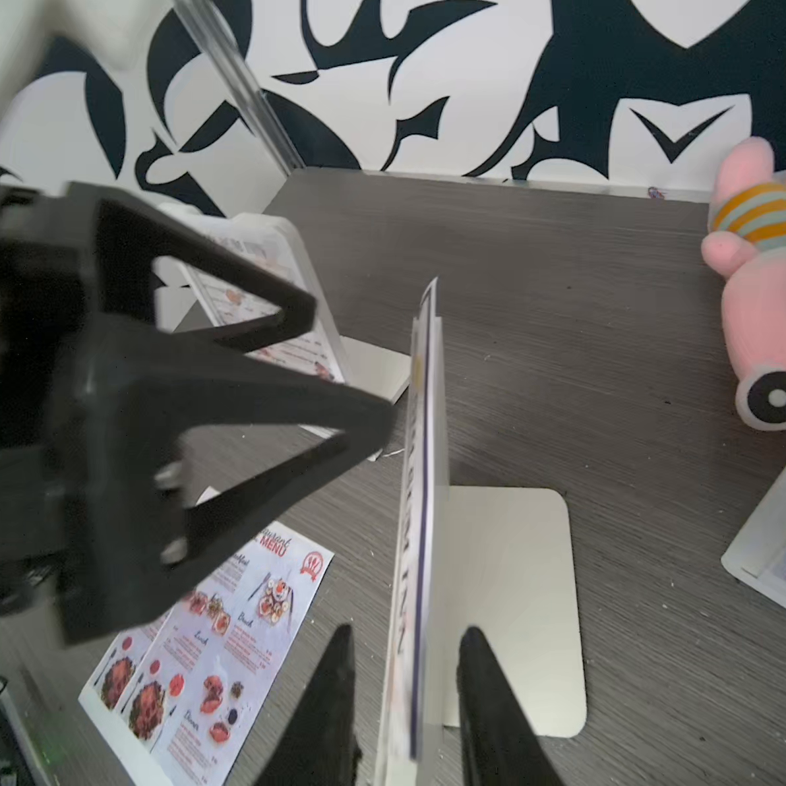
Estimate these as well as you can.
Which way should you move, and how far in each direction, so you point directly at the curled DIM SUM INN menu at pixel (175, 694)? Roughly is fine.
left 212 millimetres, down 295 millimetres
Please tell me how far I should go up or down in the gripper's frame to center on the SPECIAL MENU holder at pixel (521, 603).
down 176 millimetres
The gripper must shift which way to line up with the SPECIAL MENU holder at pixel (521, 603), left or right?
right
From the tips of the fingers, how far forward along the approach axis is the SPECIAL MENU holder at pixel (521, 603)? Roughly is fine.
about 157 millimetres
